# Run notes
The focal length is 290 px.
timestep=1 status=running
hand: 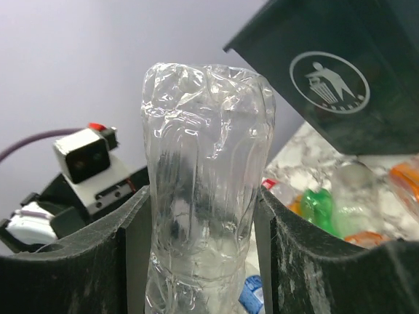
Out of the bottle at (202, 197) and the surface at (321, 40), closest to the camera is the bottle at (202, 197).
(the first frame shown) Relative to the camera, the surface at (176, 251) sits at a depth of 0.132 meters.
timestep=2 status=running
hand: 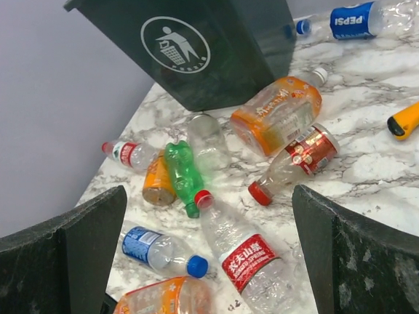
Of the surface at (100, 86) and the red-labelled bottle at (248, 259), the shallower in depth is the red-labelled bottle at (248, 259).
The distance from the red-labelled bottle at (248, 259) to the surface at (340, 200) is 0.153 meters.
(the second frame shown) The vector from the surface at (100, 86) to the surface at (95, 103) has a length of 0.054 meters.
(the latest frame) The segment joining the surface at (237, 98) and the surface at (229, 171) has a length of 0.168 meters.
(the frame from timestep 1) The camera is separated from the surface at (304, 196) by 0.506 meters.
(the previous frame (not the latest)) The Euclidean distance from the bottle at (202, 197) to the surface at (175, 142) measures 0.027 meters.
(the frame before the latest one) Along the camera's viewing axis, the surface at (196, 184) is 0.128 meters out.
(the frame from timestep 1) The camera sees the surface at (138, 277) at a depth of 0.094 meters.
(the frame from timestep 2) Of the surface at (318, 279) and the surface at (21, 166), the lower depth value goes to the surface at (318, 279).
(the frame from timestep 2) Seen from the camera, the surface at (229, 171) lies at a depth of 0.544 meters.
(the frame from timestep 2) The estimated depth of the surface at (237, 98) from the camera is 0.610 meters.
